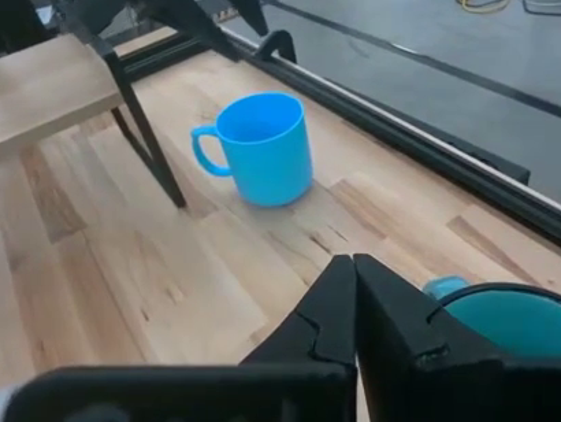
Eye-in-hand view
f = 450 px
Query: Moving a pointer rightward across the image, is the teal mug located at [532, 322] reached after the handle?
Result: yes
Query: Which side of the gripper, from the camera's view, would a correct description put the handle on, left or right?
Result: left
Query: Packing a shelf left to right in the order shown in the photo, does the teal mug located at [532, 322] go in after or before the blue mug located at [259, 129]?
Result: after
